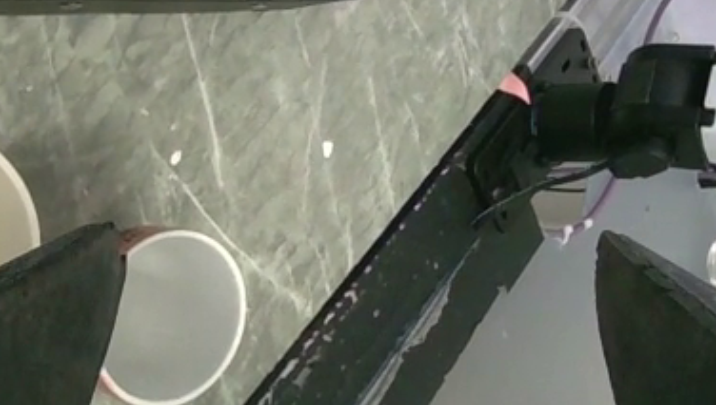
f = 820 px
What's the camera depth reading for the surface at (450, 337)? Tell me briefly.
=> The depth of the surface at (450, 337) is 23.1 inches.
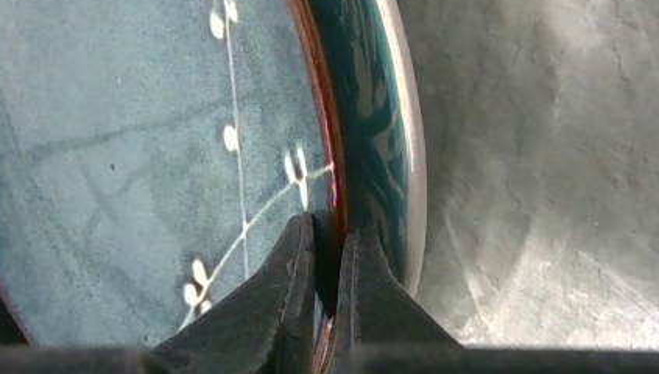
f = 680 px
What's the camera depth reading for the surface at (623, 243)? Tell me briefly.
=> The depth of the surface at (623, 243) is 5.4 inches.
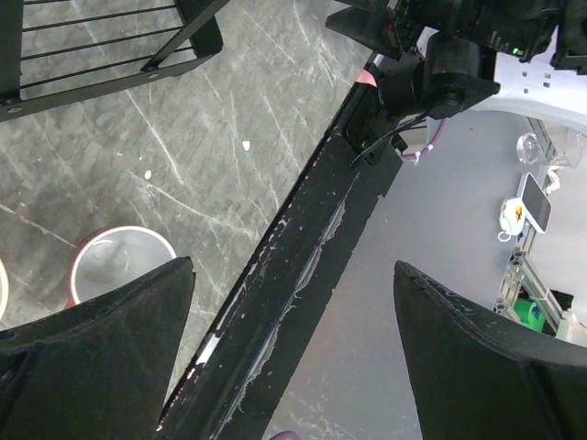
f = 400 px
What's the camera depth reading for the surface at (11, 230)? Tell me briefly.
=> The depth of the surface at (11, 230) is 11.9 inches.
